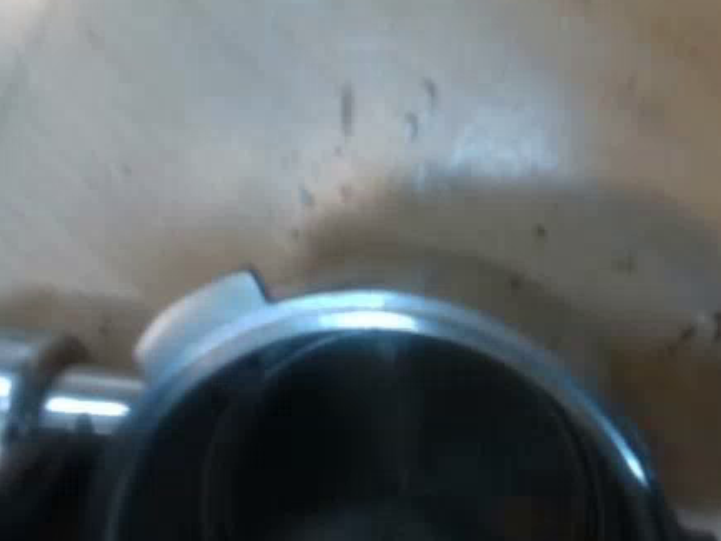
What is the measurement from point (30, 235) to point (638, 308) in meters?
0.083

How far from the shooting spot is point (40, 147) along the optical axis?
0.142 metres

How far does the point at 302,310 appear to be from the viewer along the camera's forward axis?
9.3 cm

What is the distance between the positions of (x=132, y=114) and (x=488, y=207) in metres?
0.049

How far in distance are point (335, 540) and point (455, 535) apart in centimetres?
1.5

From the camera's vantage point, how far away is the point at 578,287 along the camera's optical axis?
0.416ft

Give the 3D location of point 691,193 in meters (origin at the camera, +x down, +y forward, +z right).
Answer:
(-0.009, 0.121, 0.040)

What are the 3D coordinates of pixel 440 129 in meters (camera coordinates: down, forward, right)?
(-0.018, 0.127, 0.010)

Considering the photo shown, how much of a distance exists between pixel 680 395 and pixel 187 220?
6.9 cm

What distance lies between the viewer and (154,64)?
0.135 metres

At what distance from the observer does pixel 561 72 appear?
0.122 meters

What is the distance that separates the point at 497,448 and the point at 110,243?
2.36 inches

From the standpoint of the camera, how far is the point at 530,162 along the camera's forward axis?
0.125 metres

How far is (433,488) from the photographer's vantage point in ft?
0.410

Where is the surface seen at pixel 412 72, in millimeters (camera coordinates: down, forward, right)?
(-25, 126, 6)

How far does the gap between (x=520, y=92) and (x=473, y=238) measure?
19mm

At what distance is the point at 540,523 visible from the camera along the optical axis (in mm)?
121

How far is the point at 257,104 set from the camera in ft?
0.434
